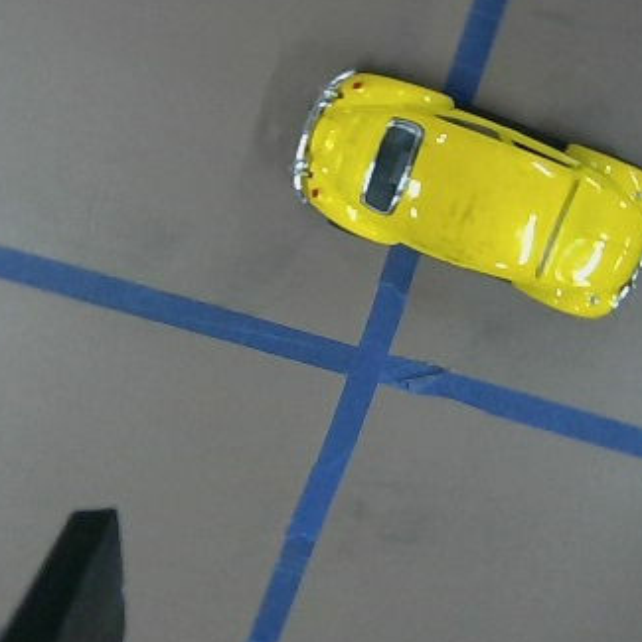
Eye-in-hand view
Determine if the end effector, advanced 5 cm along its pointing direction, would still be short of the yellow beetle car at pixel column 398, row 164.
yes
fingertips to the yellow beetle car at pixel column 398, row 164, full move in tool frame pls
right 0.7 cm / up 5.8 cm / forward 9.4 cm
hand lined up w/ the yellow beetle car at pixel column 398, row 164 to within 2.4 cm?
no
